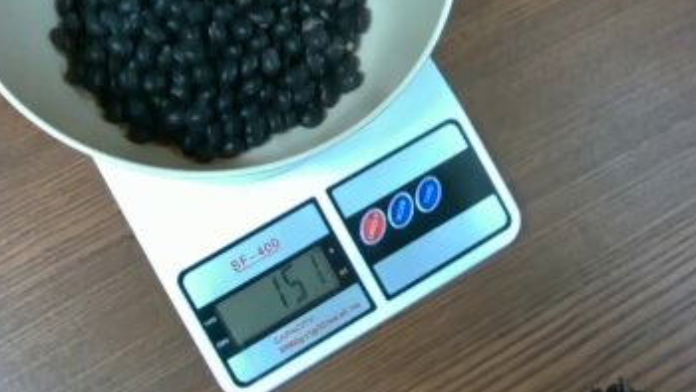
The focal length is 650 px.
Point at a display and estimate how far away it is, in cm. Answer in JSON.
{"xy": [273, 299], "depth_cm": 27.4}
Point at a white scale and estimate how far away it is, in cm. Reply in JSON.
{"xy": [295, 255], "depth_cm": 27.6}
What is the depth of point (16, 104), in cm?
19.3
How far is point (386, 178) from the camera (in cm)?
28.3
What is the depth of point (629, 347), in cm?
30.2
